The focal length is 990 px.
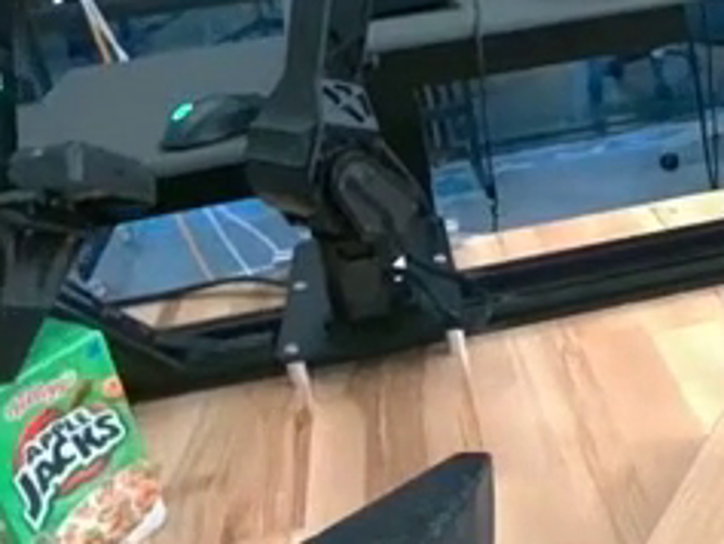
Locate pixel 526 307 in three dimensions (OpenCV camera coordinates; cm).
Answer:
(11.9, 2.5, 70.8)

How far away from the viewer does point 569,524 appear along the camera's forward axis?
48.8 centimetres

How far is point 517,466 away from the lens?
548mm

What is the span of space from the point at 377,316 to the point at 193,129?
45.6cm

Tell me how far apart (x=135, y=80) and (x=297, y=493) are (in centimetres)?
100.8

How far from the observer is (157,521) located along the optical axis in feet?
1.909

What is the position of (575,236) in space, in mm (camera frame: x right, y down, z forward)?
(176, -30, 809)

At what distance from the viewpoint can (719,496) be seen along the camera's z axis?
40.7 cm

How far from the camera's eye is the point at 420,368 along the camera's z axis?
0.678 m

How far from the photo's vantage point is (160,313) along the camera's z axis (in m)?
0.846

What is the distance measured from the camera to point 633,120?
3.837 meters

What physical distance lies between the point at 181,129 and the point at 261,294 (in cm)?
32.0

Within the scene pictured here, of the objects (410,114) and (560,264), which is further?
(410,114)

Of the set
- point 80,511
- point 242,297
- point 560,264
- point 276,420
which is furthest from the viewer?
point 242,297

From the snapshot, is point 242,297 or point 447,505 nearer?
point 447,505

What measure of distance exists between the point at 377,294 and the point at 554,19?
1.567 feet

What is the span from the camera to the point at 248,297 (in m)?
0.834

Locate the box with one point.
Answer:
(56,484)
